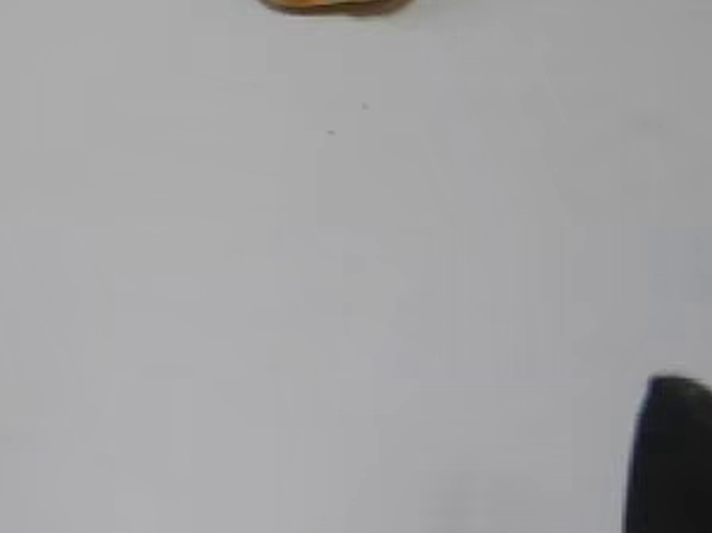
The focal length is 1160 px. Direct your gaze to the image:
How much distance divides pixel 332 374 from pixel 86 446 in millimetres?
80

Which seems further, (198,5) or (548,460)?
(198,5)

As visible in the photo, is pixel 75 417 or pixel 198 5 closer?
pixel 75 417

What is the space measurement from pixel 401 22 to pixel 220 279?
0.143 metres

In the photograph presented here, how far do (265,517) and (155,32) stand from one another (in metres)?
0.201

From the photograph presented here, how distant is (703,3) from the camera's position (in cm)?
49.4

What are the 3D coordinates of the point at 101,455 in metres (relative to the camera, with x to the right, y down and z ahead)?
(-0.077, 0.057, 0.356)

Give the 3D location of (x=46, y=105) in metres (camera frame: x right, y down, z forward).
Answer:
(-0.116, -0.060, 0.426)

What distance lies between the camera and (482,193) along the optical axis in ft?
1.395

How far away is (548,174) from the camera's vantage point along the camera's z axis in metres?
0.434

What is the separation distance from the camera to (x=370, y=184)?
0.422 metres

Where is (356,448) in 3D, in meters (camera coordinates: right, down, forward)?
(0.000, 0.056, 0.368)

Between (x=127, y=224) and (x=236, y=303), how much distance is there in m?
0.049

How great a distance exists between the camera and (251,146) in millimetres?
426

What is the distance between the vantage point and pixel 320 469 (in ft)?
1.190

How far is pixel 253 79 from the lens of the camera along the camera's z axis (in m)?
0.444

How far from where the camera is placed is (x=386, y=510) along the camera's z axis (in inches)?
14.12

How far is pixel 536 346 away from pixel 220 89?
15.2 centimetres

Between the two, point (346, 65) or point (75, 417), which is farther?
point (346, 65)

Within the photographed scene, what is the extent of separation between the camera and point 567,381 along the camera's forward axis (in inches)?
15.31

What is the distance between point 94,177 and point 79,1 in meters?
0.090
